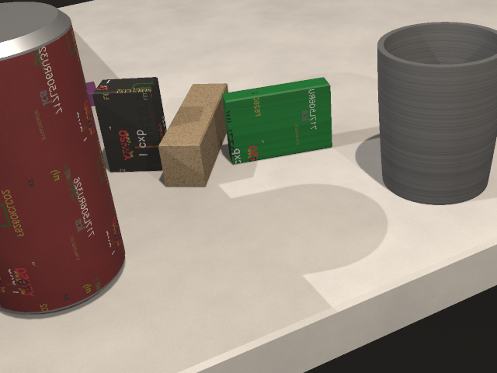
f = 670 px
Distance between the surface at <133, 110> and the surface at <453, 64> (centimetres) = 17
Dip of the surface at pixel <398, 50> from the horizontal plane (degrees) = 89
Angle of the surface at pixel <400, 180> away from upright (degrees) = 4
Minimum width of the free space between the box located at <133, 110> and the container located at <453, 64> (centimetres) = 12
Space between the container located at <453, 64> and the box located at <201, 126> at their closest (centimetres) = 10
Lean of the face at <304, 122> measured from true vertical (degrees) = 0
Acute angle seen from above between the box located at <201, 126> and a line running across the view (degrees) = 81
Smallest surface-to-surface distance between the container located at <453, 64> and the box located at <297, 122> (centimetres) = 4
